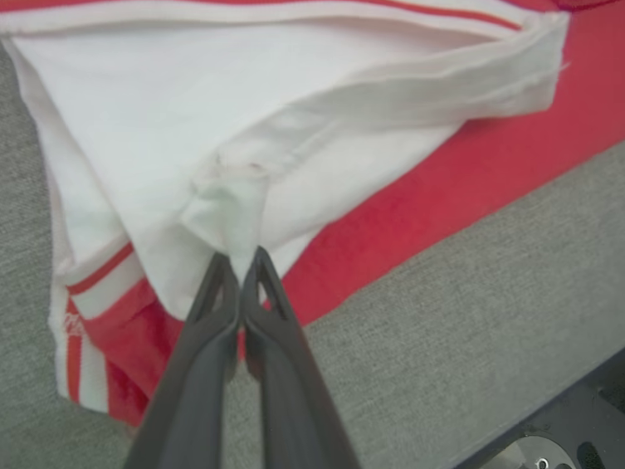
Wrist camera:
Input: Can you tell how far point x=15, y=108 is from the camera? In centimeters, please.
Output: 10.3 centimeters
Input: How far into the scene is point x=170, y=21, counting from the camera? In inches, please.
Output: 4.2 inches
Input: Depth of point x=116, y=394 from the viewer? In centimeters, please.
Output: 10.4 centimeters
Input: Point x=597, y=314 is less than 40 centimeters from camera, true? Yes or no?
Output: yes
